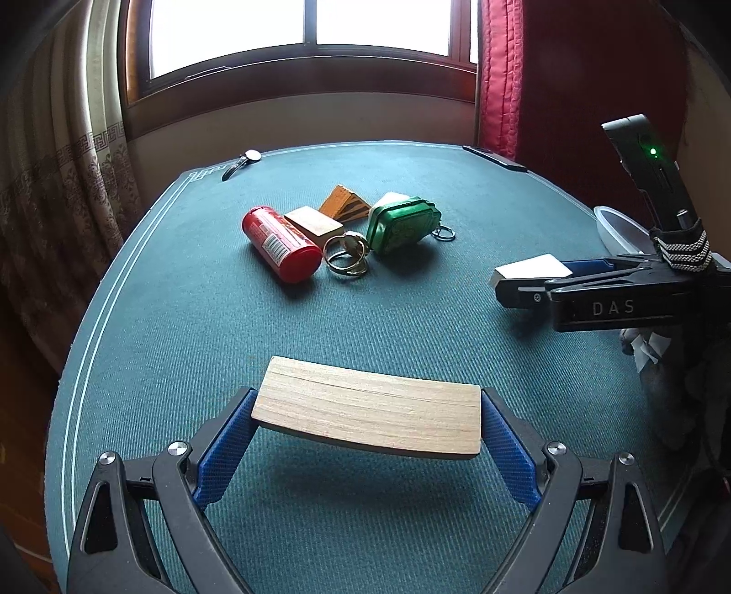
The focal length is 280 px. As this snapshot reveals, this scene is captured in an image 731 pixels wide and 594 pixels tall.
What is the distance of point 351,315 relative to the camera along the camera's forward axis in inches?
7.00

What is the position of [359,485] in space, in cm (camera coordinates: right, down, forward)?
(-0.3, 7.8, 10.8)

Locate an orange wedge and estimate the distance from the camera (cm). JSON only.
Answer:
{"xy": [343, 203], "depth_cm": 24.8}

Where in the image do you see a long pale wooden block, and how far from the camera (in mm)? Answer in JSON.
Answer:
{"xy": [368, 418], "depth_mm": 97}

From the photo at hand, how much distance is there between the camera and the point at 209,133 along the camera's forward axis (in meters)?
0.54

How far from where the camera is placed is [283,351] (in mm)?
157

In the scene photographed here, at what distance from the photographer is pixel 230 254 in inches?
8.86

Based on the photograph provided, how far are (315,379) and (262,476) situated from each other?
5.7 centimetres

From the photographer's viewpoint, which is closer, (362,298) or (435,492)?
(435,492)

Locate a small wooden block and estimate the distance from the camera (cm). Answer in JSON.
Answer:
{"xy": [315, 222], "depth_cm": 23.4}

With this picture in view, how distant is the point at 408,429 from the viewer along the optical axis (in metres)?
0.09

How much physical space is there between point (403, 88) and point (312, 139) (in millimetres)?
295

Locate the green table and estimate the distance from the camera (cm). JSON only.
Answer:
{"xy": [182, 365], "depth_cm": 14.5}

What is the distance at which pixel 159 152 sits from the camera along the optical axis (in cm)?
52.0

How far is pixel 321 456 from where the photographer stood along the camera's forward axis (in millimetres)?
116

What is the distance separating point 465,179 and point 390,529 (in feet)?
1.43

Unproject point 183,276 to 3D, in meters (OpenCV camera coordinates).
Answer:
(-0.158, -0.029, 0.206)

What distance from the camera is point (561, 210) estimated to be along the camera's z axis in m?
0.35

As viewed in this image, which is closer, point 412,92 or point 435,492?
point 435,492

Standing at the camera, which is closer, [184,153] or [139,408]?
[139,408]

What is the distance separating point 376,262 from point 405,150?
1.287 ft
